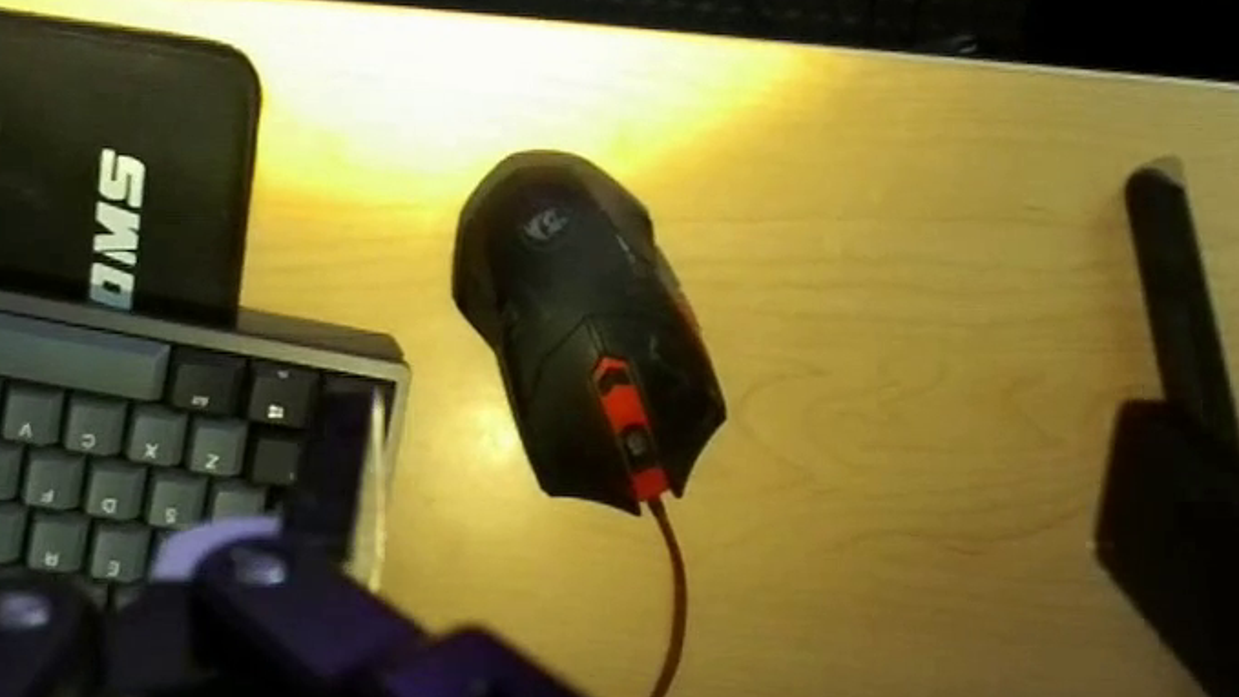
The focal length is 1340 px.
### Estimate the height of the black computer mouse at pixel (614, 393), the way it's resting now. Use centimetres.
4.3

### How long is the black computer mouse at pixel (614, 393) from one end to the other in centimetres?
12.1

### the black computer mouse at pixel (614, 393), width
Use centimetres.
6.2

